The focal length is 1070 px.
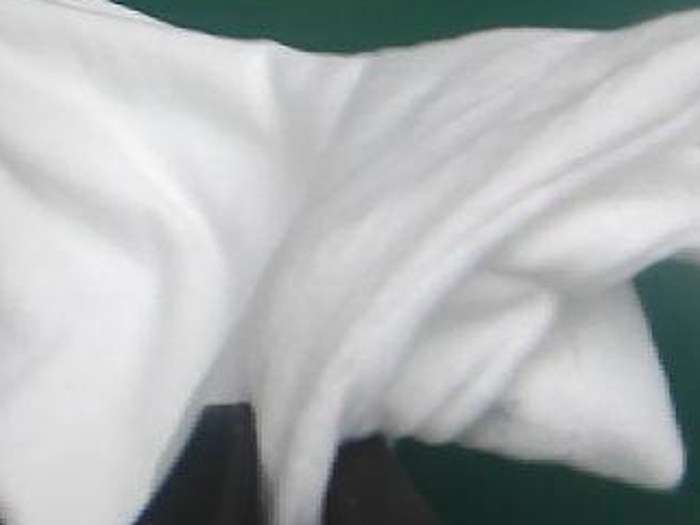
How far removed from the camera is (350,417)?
11.7 cm

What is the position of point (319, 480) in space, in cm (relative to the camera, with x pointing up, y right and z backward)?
(-2.0, -0.3, -10.3)

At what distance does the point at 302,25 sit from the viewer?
0.323 metres

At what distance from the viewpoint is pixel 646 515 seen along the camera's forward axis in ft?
0.838

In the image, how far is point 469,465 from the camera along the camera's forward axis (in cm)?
27.2

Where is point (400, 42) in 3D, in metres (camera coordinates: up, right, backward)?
(0.064, 0.014, -0.310)

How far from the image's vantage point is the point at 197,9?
338 millimetres

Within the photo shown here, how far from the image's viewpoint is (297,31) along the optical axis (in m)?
0.323

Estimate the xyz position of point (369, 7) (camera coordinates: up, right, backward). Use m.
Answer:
(0.076, 0.006, -0.316)

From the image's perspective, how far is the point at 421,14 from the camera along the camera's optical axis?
12.18 inches

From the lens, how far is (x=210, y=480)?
0.099 meters

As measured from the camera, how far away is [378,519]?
0.308 feet
